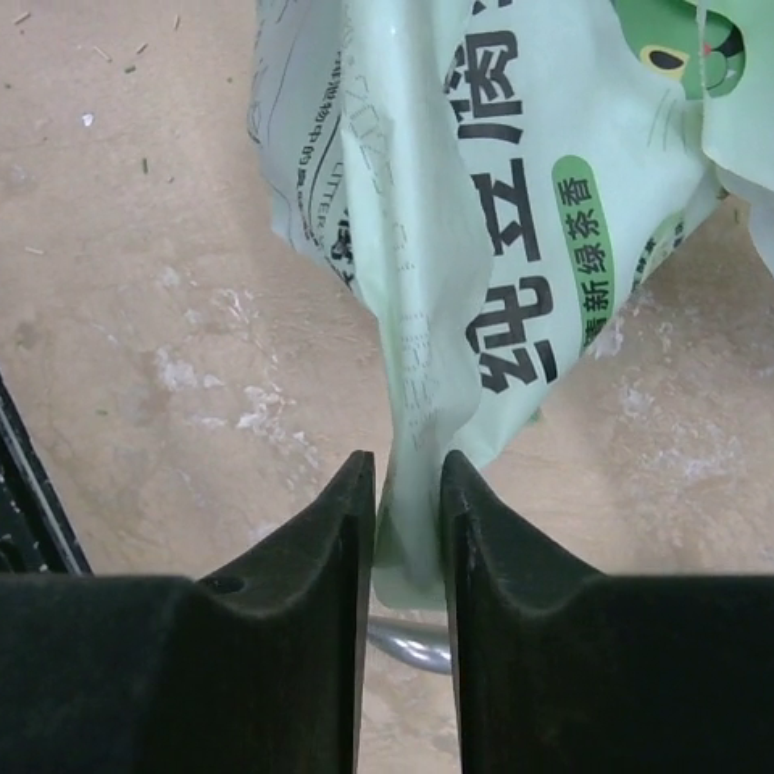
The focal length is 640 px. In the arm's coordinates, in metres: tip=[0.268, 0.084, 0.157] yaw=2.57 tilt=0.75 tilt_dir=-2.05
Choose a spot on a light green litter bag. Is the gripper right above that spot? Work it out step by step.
Light green litter bag: pixel (492, 165)
Going straight down, the gripper lands at: (407, 462)
Offset right in the image ≈ 0.019 m
Offset up in the image ≈ 0.070 m
Image right, in the arm's axes = (cos(yaw), sin(yaw)) = (cos(2.57), sin(2.57)) = (-0.841, 0.541)
Image up, in the arm's axes = (-sin(yaw), cos(yaw)) = (-0.541, -0.841)
Move = offset right · image right + offset up · image up = 0.019 · (-0.841, 0.541) + 0.070 · (-0.541, -0.841) = (-0.054, -0.049) m
Goal = tip + move = (0.268, 0.084) + (-0.054, -0.049) = (0.214, 0.035) m
Distance to move = √((-0.054)² + (-0.049)²) = 0.073 m
Lined up (within 0.02 m)? 0.073 ≥ 0.02, so no
